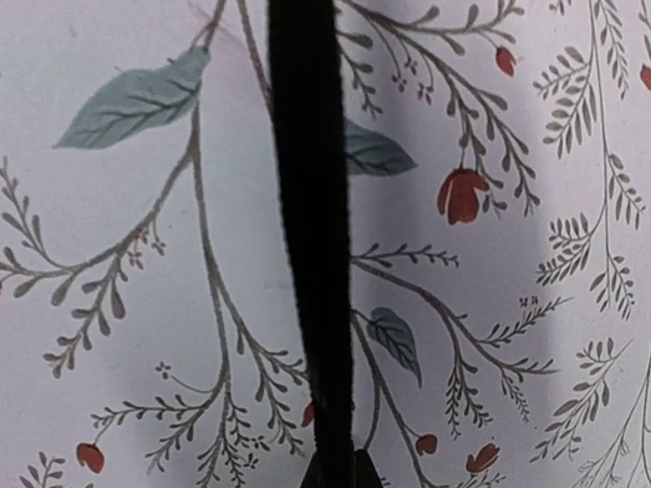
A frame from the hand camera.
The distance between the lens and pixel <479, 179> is 0.087 metres.
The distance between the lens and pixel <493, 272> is 0.094 metres.
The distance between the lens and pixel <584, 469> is 0.134 metres.
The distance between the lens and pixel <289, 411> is 0.088 metres.
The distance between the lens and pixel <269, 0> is 0.067 metres.
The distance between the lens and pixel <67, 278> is 0.069 metres.
